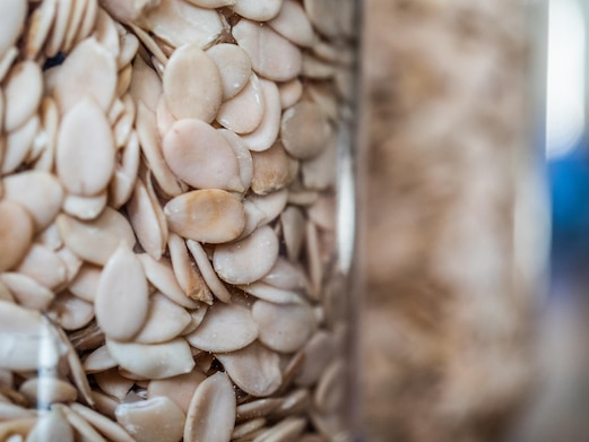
camera to the tan seed seen at [210, 418] distance pls
(Unit: inches) Answer in a sentence. It's about 6.6 inches away.
the depth at the dried seed husk seen at [122, 295] in inches? Tell me briefly. Estimated at 6.2 inches.
Tell me how far into the scene the spot at pixel [0, 386] sits, measured from the camera. (Unit: inches) Answer in a sentence. The spot at pixel [0, 386] sits about 6.1 inches away.
What's the camera's distance to the spot at pixel [0, 208] in inches? Answer in a sentence. The camera is 6.0 inches from the spot at pixel [0, 208].
Need depth of the spot at pixel [221, 268] from the camera. (Unit: inches) Tell me briefly. 6.6 inches.
What's the camera depth reading for the spot at pixel [240, 391] in inches? Tell me briefly. Close to 6.8 inches.
